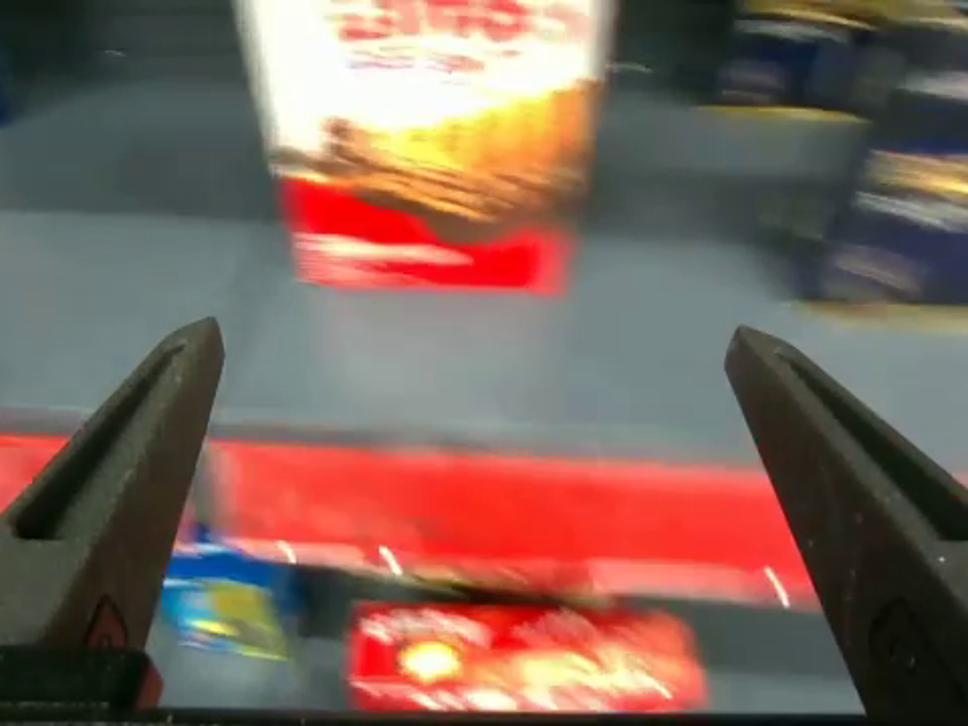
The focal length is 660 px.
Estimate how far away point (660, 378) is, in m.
0.238
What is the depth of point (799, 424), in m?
0.099
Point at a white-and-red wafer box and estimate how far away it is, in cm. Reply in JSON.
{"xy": [426, 132], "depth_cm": 22.4}
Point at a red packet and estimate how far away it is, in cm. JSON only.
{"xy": [527, 656], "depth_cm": 46.1}
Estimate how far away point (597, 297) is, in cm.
27.1
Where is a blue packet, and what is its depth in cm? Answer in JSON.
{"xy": [226, 603], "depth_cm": 50.8}
